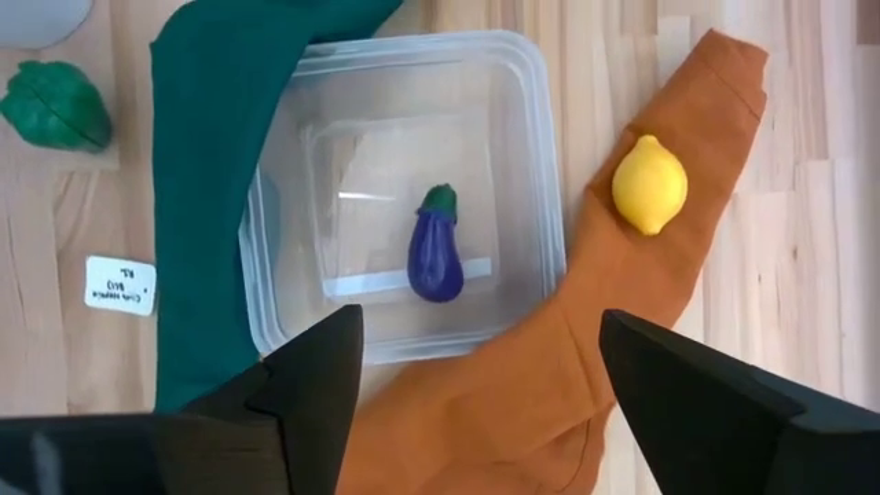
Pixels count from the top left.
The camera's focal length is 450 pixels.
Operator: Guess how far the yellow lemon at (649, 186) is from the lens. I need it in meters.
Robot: about 0.273 m
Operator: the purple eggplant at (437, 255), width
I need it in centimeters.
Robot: about 3.0 cm
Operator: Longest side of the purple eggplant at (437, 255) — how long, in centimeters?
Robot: about 6.9 cm
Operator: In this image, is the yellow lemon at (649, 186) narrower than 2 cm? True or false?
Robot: false
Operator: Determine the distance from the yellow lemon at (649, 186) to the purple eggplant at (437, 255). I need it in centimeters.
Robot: about 13.7 cm
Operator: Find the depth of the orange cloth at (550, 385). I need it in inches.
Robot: about 9.7 in
